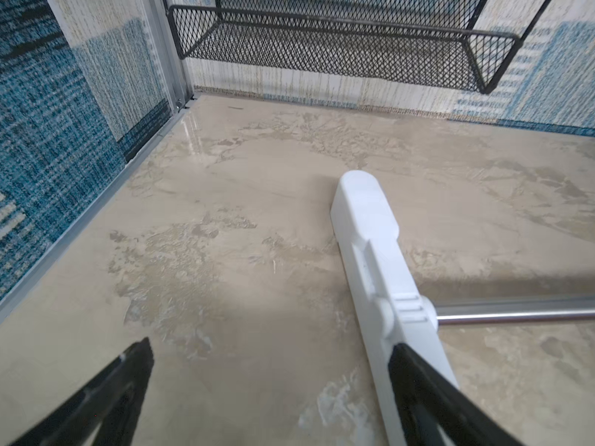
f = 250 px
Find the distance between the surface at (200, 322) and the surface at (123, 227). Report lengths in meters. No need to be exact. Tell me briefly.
Straight line: 0.12 m.
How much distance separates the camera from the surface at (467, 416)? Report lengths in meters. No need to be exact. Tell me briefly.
Around 0.07 m.
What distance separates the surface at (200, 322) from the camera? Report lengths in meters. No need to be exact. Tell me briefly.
The surface at (200, 322) sits about 0.18 m away.
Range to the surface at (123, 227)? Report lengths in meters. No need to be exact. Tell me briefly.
Looks like 0.22 m.
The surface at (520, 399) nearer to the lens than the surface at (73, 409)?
Nope.
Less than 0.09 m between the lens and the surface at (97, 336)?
Nope.
